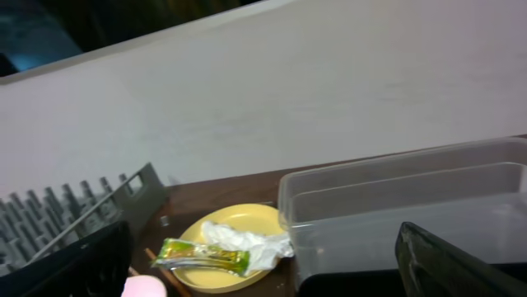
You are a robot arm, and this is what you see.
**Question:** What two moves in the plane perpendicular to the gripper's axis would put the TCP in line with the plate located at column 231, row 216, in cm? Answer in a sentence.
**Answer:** Move 5.6 cm left and 24.9 cm down.

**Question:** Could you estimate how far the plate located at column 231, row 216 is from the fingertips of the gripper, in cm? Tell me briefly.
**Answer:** Approximately 41.1 cm.

